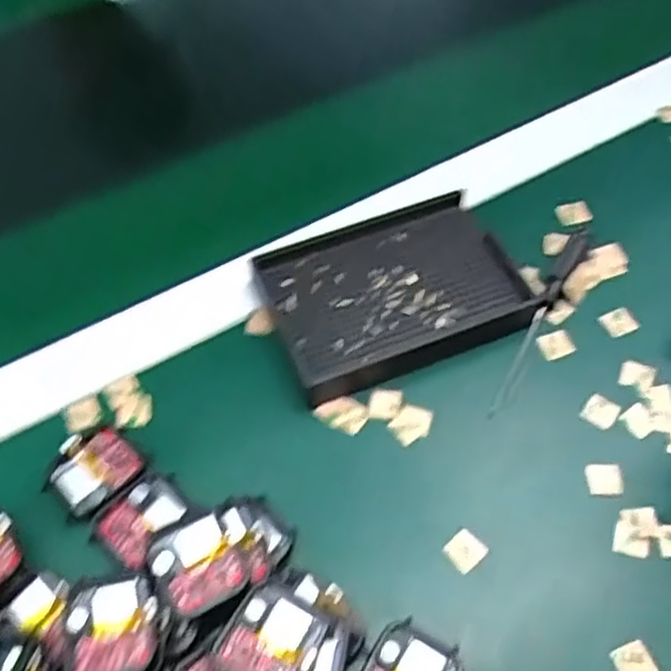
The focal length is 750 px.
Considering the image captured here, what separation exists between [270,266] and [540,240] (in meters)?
0.17

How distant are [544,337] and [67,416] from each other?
261mm

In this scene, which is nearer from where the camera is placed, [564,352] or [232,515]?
[232,515]

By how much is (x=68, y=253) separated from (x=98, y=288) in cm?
3.8

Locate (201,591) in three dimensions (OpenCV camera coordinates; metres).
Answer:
(-0.057, 0.109, 0.313)

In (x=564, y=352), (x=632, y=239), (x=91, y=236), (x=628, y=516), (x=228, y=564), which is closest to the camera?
(x=228, y=564)

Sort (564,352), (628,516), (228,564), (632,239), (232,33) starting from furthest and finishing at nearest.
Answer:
(232,33) → (632,239) → (564,352) → (628,516) → (228,564)

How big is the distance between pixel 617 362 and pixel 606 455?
56mm

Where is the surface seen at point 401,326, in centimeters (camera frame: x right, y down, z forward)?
(3.5, -0.5, 40.4)

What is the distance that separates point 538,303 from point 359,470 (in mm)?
134

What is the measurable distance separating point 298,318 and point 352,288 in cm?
3.7

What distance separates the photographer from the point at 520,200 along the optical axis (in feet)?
1.54

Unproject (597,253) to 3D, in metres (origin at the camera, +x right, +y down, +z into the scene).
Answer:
(0.154, -0.048, 0.445)

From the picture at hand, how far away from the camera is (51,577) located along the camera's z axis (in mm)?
331

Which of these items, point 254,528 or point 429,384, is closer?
point 254,528

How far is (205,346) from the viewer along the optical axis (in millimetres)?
409

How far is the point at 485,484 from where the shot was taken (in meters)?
0.37

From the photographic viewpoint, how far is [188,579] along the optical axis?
0.32 meters

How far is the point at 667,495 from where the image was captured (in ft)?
1.21

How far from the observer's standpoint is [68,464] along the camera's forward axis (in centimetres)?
36.3

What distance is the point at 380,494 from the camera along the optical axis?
0.37m

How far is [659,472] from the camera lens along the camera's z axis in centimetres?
37.4

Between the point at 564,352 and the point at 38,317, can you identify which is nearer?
the point at 564,352
